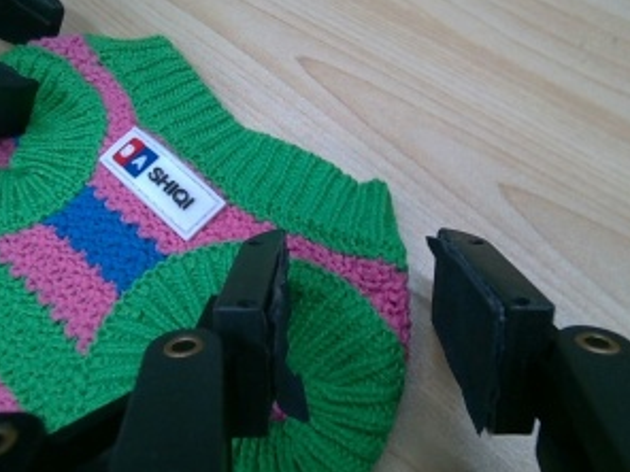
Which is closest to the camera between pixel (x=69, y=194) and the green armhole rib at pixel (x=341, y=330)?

The green armhole rib at pixel (x=341, y=330) is closer to the camera.

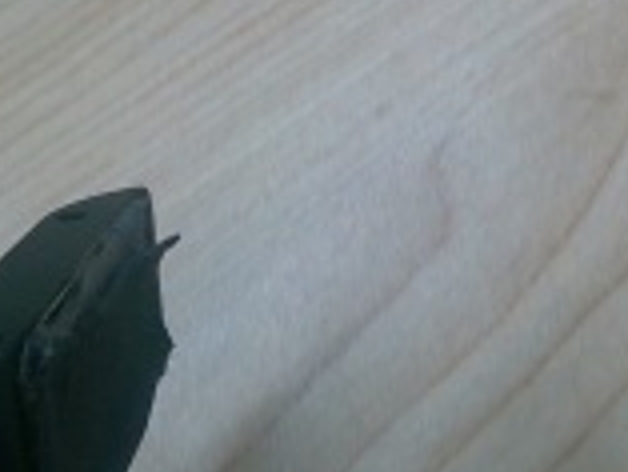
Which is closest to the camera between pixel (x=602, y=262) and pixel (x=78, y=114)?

Pixel (x=602, y=262) is closer to the camera.

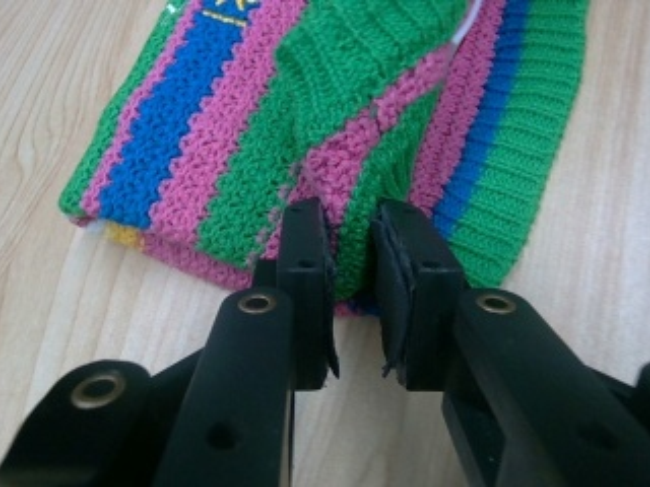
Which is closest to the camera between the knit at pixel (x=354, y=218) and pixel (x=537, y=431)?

Pixel (x=537, y=431) is closer to the camera.

